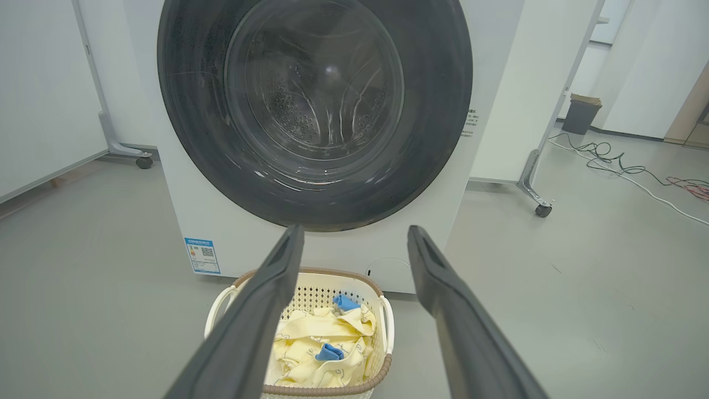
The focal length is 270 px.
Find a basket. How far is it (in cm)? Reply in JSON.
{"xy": [323, 283], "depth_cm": 57.4}
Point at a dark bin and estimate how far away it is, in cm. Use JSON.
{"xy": [584, 108], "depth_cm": 263.0}
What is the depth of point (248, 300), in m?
0.08
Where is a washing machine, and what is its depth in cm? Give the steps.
Pixel: (321, 97)
Opposite edges: (158, 146), (477, 146)
Apparent size = 477 − 158 = 319 px
Real size ≈ 58.0 cm
Distance from the camera = focal length × real size ÷ apparent size = 270 × 58.0 ÷ 319 = 49.1 cm
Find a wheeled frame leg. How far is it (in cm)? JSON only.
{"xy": [543, 211], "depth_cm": 112.0}
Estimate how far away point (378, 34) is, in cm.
40.3
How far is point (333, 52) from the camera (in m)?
0.44
